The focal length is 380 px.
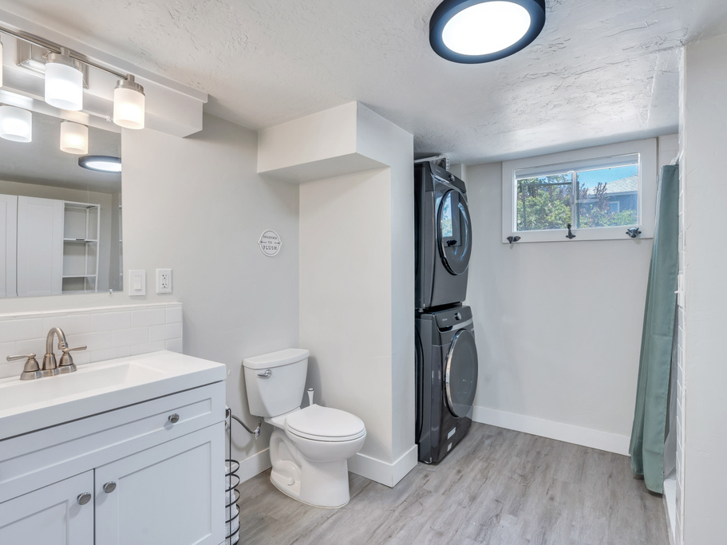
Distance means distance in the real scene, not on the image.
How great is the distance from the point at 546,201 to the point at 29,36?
3087 millimetres

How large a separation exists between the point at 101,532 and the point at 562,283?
2976 millimetres

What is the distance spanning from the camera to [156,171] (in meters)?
1.96

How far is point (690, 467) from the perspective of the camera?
4.55 feet

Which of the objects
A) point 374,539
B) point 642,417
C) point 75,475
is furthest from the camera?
point 642,417

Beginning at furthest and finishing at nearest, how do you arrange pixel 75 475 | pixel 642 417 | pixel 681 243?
pixel 642 417 > pixel 681 243 > pixel 75 475

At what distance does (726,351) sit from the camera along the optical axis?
134 cm

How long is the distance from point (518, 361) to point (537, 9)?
8.34 ft

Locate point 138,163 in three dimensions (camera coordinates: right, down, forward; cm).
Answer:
(-109, -53, 190)

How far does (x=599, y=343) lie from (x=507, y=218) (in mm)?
1160

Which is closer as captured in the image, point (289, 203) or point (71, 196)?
point (71, 196)

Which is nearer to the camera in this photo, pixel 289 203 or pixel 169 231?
pixel 169 231

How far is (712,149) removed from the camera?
136cm

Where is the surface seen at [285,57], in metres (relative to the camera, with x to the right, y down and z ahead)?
(-0.33, -0.90, 1.61)

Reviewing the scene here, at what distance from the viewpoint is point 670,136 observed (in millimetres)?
2510

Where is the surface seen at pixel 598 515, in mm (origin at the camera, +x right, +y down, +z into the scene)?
(1241, 1281, 1995)

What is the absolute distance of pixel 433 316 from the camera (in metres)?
2.56

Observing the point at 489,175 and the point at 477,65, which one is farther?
the point at 489,175

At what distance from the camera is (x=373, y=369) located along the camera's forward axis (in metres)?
2.38

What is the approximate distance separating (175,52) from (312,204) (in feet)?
4.01

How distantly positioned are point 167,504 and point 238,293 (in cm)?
116

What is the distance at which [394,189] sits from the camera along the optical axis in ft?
7.62

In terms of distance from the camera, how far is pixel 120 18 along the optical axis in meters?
1.38
